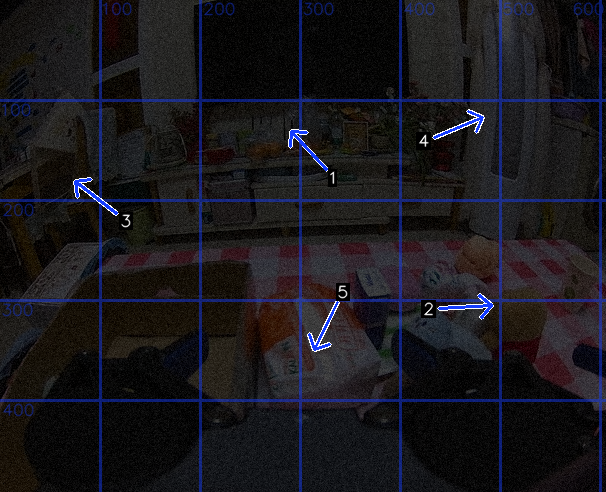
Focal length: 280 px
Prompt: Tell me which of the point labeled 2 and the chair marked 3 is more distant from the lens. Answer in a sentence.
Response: Given the point labeled 2 and the chair marked 3, the farther one from the lens is the chair marked 3.

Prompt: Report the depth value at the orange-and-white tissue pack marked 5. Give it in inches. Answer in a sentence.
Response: Along the camera's viewing axis, the orange-and-white tissue pack marked 5 is 8.6 in out.

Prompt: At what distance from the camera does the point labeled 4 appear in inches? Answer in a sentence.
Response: The distance from the camera to the point labeled 4 is 42.8 in.

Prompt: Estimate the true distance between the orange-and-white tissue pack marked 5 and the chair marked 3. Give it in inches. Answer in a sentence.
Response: The distance separating the orange-and-white tissue pack marked 5 and the chair marked 3 is roughly 62.4 in.

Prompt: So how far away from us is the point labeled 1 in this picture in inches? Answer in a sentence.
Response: The point labeled 1 lies at roughly 56.1 in from the camera.

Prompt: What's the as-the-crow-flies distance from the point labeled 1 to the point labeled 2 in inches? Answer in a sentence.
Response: In the real scene, the point labeled 1 and the point labeled 2 are separated by 56.6 in, point to point.

